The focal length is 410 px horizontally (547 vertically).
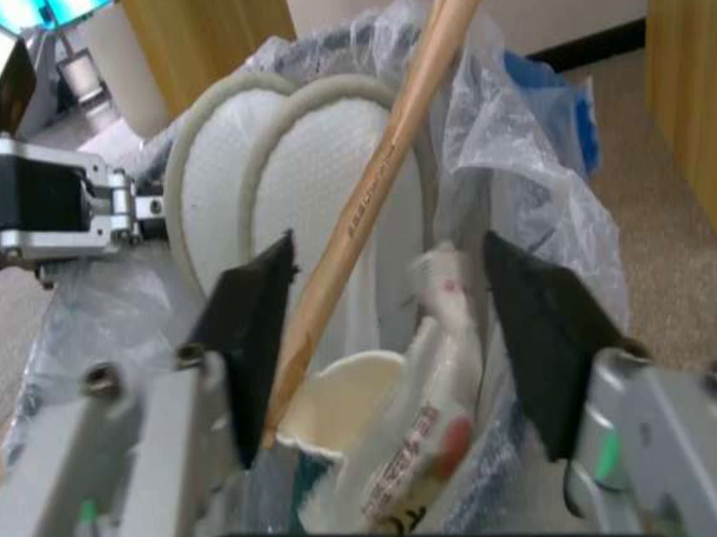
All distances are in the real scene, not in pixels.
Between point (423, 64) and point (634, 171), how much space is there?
630 mm

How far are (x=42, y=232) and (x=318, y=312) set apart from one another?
0.11 metres

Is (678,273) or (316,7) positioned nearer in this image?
(678,273)

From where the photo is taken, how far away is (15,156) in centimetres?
16.5

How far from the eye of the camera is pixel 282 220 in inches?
7.33

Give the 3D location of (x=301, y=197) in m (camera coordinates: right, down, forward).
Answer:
(-0.025, -0.024, 0.182)

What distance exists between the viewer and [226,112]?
18.4 cm

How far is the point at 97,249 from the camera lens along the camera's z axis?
0.18m

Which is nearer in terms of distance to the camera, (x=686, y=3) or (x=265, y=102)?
(x=265, y=102)

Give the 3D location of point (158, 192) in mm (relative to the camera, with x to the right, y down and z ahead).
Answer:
(-97, -28, 198)

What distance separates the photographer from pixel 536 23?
0.97 metres

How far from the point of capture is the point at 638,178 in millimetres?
619

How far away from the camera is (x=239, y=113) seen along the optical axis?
18.4 cm

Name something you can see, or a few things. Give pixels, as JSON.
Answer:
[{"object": "white packet", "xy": [433, 385]}, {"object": "paper cup", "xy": [339, 403]}]

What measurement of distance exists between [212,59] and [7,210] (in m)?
0.50

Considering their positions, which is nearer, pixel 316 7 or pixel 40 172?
pixel 40 172

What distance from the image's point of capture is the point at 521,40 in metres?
0.99

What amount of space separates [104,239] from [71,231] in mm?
12
